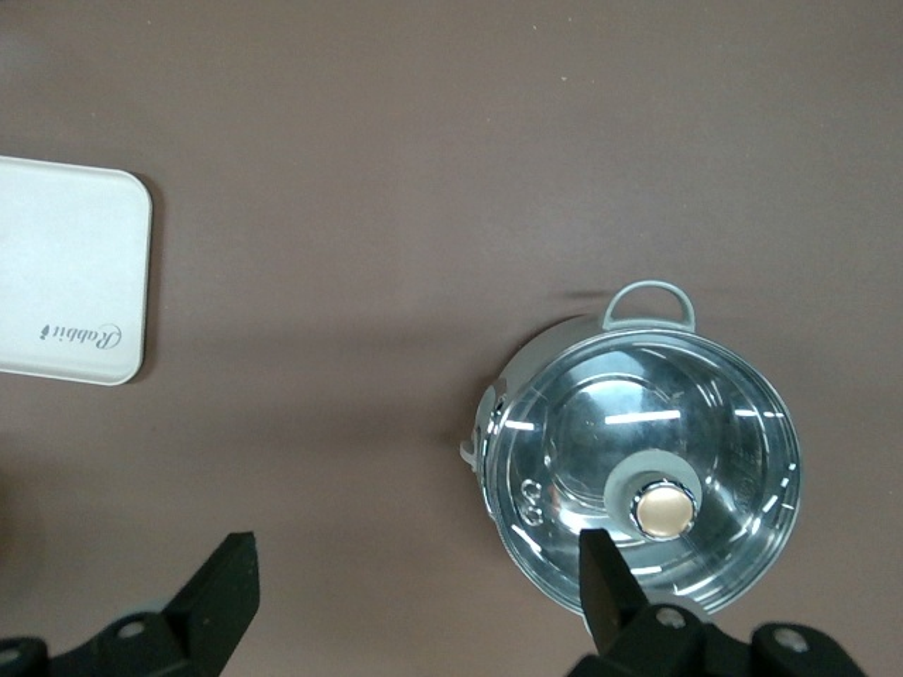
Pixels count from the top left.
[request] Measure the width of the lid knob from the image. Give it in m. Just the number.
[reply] 0.043
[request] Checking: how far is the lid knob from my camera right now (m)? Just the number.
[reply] 0.368
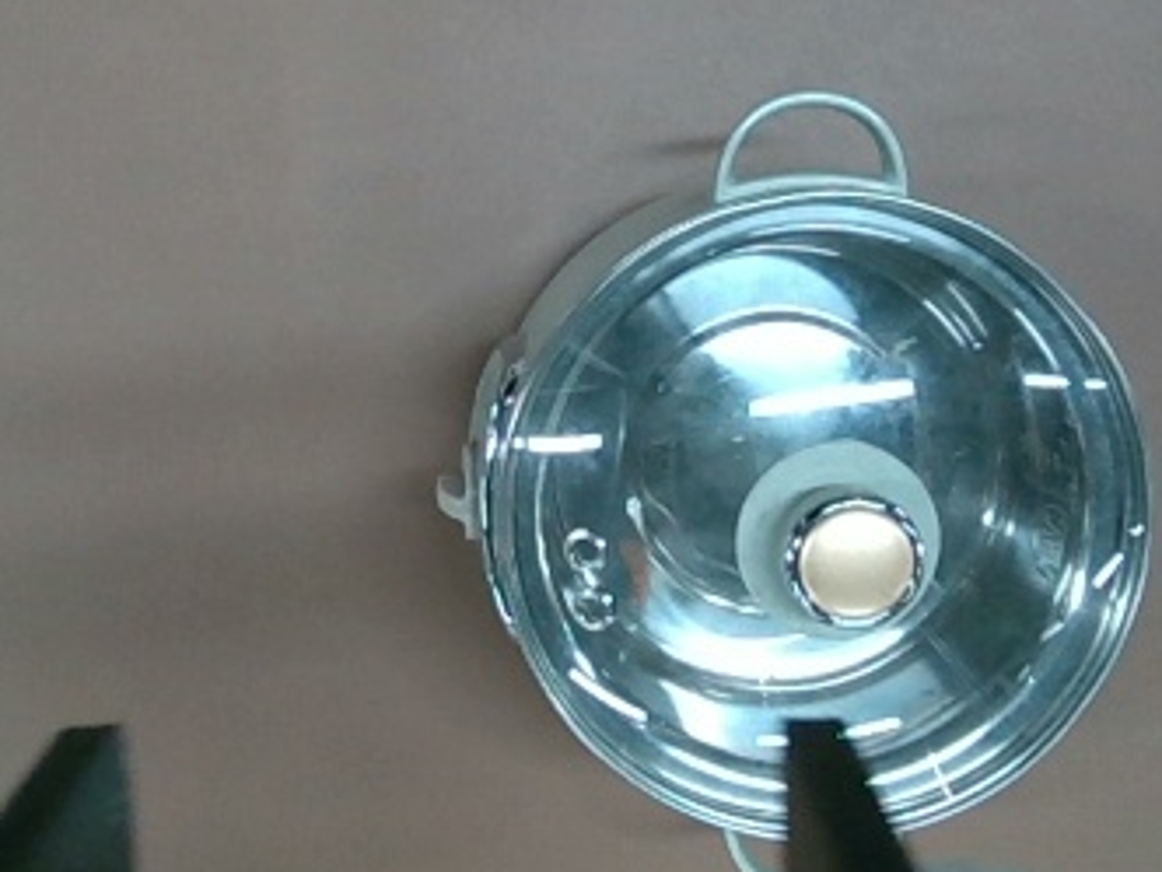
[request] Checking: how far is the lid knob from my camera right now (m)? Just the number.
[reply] 0.436
